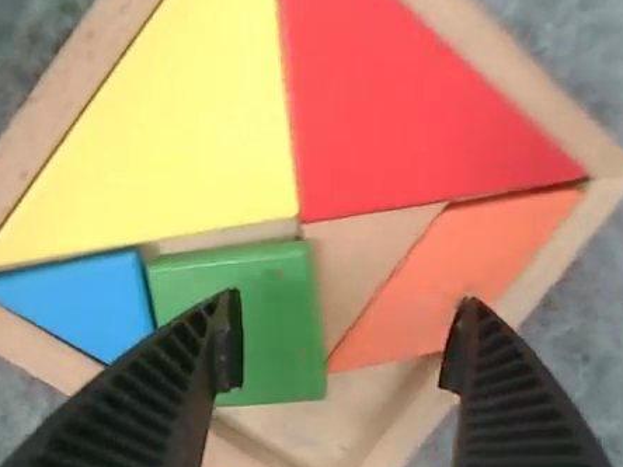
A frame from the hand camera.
how far away is the yellow triangle near column 173, row 145 from the camera in this shot
a) 19.8 cm
b) 13.4 cm
c) 9.1 cm
d) 6.2 cm
b
please estimate depth for the green square near column 257, row 313
a) 14.3 cm
b) 27.5 cm
a
Need depth of the wooden tray near column 90, row 73 from the camera.
a) 12.8 cm
b) 24.5 cm
a
